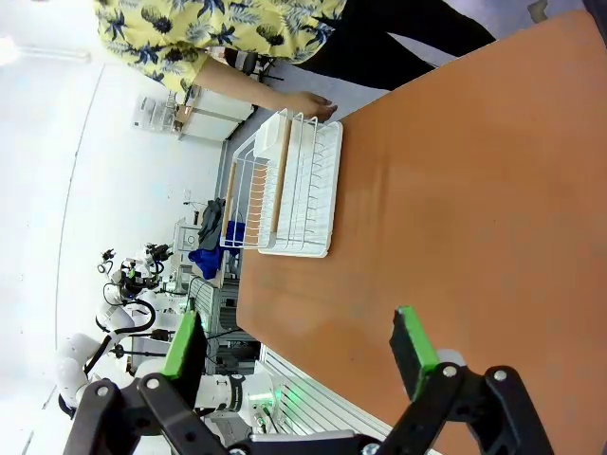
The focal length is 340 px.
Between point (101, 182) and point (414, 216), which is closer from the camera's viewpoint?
point (414, 216)

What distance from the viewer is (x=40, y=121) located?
430.2 centimetres

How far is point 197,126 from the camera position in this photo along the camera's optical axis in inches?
213.66

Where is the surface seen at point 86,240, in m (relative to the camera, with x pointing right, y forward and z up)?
(-3.556, 4.856, -0.109)

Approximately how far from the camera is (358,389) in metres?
0.576

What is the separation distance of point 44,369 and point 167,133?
15.204 ft

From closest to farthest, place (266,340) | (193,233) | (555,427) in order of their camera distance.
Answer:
(555,427), (266,340), (193,233)

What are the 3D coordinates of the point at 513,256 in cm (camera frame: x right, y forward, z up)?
(25.4, 36.5, -2.8)

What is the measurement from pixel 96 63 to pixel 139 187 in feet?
8.024

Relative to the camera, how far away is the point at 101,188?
16.403 feet

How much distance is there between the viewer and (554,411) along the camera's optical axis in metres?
0.267

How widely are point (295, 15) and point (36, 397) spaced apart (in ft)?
18.157

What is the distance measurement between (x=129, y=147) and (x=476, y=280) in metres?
5.973

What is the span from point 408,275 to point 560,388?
0.296m

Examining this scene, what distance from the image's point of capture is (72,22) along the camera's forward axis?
3.606m

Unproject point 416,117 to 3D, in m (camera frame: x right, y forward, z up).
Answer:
(0.196, 0.556, 0.203)

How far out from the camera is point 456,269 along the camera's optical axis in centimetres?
44.3

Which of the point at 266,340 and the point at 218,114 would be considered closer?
the point at 266,340

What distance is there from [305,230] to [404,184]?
34.0 cm

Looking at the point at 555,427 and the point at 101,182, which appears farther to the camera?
the point at 101,182

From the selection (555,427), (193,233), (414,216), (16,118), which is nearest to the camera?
(555,427)

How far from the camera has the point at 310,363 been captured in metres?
0.738

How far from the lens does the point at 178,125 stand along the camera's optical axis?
5434 mm
